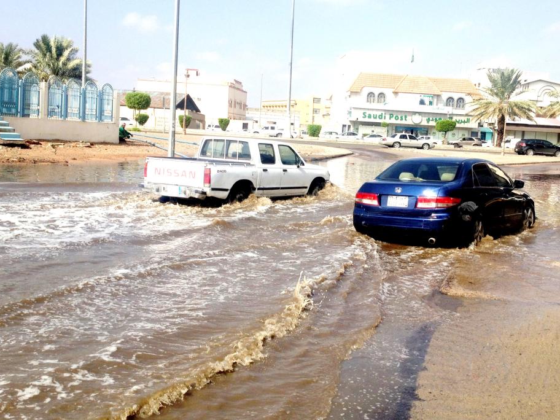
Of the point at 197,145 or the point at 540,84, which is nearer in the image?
the point at 197,145

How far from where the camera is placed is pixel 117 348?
463 centimetres

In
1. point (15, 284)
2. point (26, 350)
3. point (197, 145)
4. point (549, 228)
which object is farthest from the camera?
point (197, 145)

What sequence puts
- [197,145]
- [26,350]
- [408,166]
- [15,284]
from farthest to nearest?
[197,145] → [408,166] → [15,284] → [26,350]

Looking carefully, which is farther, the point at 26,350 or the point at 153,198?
the point at 153,198

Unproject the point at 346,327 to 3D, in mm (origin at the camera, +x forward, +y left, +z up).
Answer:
(5423, -579, -1031)

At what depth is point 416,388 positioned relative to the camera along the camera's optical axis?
414 centimetres

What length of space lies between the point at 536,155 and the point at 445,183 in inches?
1823

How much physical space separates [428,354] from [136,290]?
9.94 ft

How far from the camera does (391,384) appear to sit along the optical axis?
13.7ft

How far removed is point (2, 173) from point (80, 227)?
8.99 m

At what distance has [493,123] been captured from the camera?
77.4 meters

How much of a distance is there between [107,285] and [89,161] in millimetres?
17868

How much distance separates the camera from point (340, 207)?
13.6m

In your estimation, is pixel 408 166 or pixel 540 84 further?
pixel 540 84

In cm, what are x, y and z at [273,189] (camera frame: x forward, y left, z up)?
(1346, 14, 45)

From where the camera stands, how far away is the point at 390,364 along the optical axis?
457cm

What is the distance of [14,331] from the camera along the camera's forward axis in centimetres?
490

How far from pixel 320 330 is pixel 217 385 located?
144 centimetres

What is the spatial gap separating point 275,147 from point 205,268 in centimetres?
665

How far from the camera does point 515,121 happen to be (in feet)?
243

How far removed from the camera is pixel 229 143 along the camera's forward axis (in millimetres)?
13389

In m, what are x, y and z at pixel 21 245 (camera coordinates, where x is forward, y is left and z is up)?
(8.10, 3.37, -0.47)
